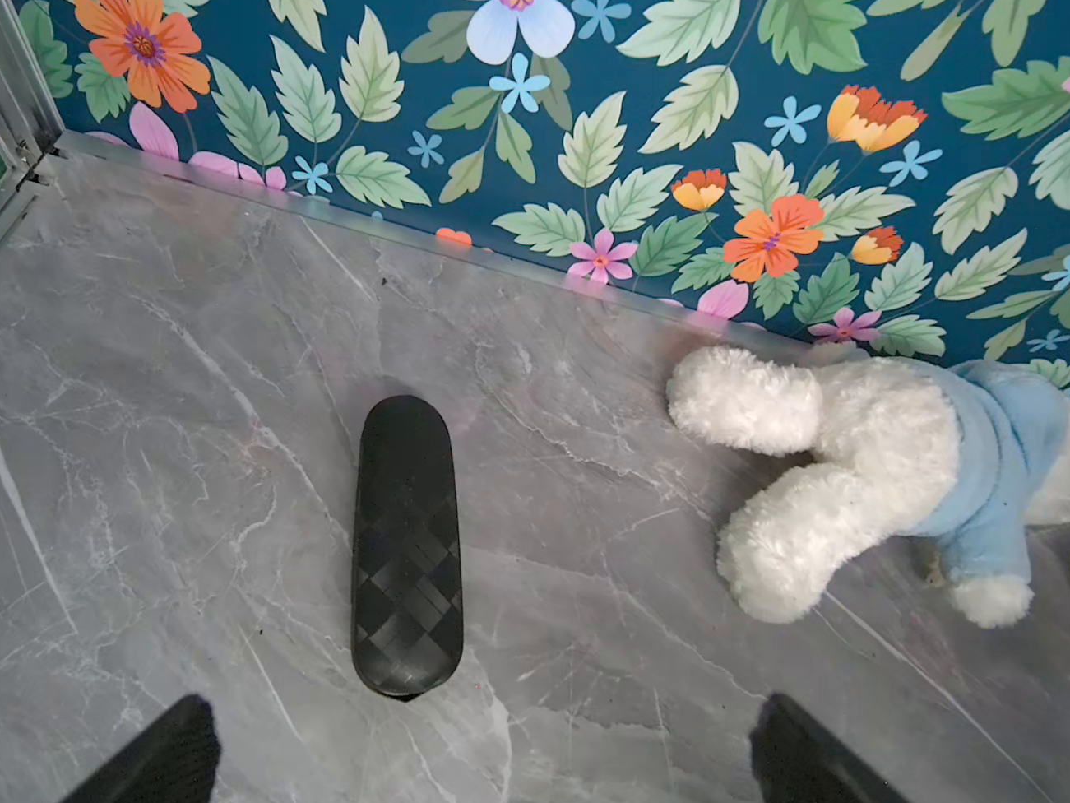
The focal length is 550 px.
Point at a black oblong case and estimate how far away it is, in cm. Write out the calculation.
Position in the image: (408, 610)
Edge pixels: (354, 547), (458, 547)
Span in the image = 458 − 354 = 104 px
True span ≈ 5.8 cm
Distance from the camera = focal length × true span / span in the image = 550 × 5.8 / 104 = 30.7 cm
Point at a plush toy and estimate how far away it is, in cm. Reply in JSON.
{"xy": [961, 452], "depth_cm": 34.8}
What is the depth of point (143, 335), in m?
0.368
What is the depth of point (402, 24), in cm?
34.8
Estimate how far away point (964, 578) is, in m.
0.359
